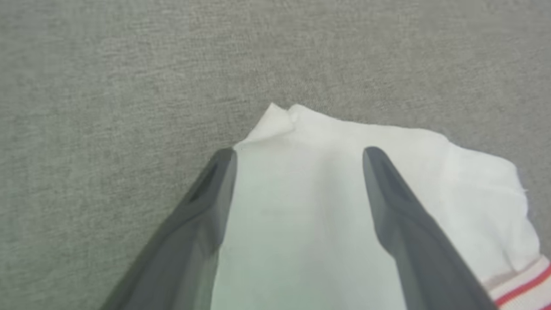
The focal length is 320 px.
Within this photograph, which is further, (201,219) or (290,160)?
(290,160)

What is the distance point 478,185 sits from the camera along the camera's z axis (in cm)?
14.5

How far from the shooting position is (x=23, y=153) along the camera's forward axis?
0.138 meters

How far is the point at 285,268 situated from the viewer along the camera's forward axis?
0.433ft

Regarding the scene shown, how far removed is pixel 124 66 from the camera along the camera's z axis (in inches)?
6.02

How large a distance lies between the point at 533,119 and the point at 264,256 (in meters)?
0.167

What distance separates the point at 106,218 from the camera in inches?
5.27

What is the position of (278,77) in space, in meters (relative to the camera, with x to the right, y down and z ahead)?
(0.001, -0.038, 0.157)

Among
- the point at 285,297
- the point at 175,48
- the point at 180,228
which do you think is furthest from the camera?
the point at 175,48

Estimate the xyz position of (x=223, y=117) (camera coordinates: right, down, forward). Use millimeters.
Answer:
(-24, -18, 149)

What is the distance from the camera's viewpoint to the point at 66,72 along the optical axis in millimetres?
150

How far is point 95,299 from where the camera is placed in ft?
0.415

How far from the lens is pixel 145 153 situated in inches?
5.58

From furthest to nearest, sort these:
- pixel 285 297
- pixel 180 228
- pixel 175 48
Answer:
pixel 175 48 → pixel 285 297 → pixel 180 228

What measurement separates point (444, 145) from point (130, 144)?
0.143m

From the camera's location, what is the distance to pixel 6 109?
0.143 m

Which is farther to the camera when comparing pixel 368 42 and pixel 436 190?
pixel 368 42

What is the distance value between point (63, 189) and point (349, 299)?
0.121 meters

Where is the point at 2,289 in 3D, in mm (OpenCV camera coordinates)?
(-98, 48, 125)

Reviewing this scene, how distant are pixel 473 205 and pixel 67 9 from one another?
0.218 m

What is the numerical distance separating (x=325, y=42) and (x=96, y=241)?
0.137 meters

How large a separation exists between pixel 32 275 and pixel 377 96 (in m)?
0.162

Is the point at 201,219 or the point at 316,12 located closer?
the point at 201,219
